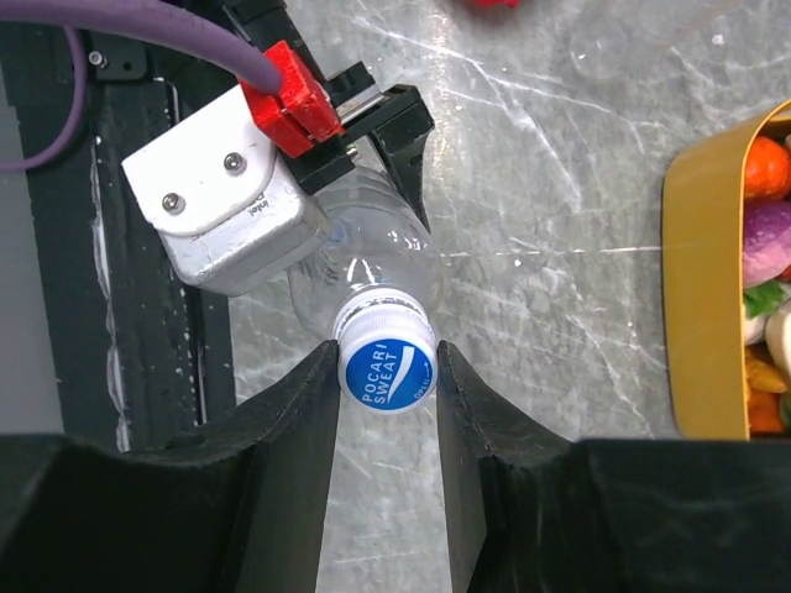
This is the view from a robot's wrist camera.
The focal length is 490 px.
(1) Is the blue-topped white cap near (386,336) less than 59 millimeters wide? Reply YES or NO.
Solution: YES
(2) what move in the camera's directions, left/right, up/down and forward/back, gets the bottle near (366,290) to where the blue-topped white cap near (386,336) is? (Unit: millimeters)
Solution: 7 right, 12 down and 22 back
